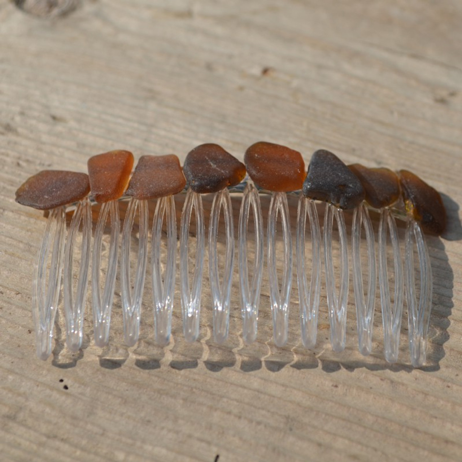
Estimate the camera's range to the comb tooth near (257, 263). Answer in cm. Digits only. 16.6
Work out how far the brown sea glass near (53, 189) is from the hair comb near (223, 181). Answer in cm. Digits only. 3.4
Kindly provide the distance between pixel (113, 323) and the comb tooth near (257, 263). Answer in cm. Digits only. 3.0
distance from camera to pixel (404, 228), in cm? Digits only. 17.7
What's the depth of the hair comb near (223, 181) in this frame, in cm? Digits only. 16.7
